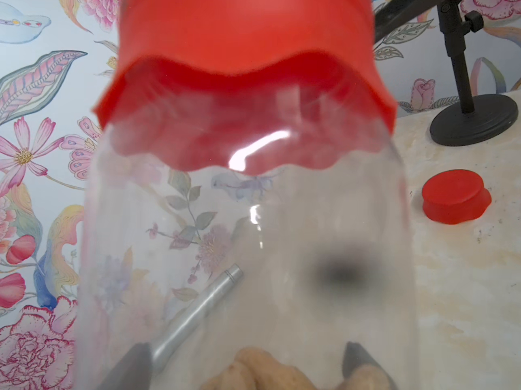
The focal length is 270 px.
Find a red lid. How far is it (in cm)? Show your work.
Pixel: (456, 196)
Edges: (449, 171), (461, 222)
Span in pixels = √((461 − 449)² + (222 − 171)²) = 52 px
Actual span ≈ 6.9 cm
Depth = focal length × actual span ÷ span in pixels = 270 × 6.9 ÷ 52 = 35.8 cm
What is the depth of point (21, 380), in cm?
37.4
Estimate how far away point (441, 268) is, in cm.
31.6
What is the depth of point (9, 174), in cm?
36.9
